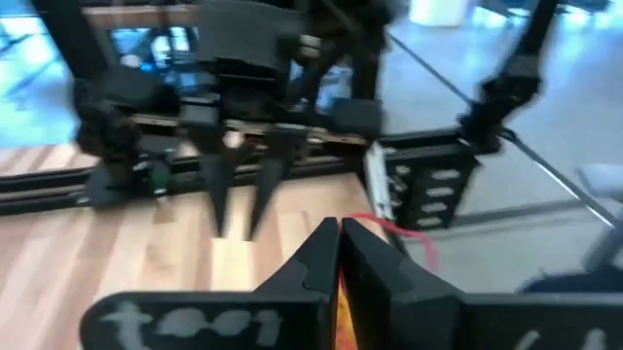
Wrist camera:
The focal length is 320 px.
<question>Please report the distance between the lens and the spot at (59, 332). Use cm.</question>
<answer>Maybe 33.3 cm.</answer>
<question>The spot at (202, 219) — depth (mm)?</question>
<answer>The depth is 458 mm.</answer>
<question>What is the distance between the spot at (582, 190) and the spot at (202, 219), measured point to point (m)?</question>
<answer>Estimated: 2.048 m.</answer>
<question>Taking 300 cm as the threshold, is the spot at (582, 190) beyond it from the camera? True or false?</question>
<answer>false</answer>
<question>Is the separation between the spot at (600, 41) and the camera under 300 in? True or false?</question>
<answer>true</answer>
